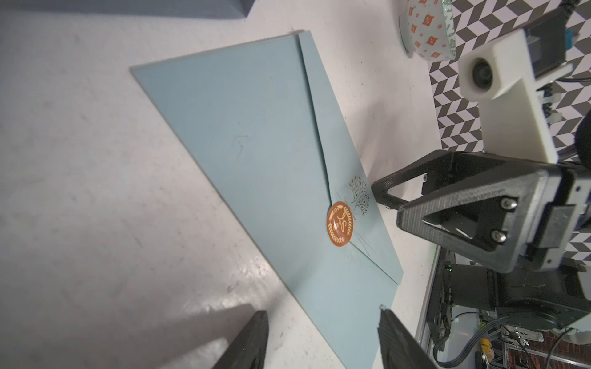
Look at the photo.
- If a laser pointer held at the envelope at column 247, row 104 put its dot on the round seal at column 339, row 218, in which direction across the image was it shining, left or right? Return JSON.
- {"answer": "right"}
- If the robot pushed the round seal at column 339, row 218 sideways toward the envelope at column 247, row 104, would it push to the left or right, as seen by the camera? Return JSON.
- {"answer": "left"}
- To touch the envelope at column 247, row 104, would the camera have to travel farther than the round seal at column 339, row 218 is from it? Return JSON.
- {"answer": "no"}
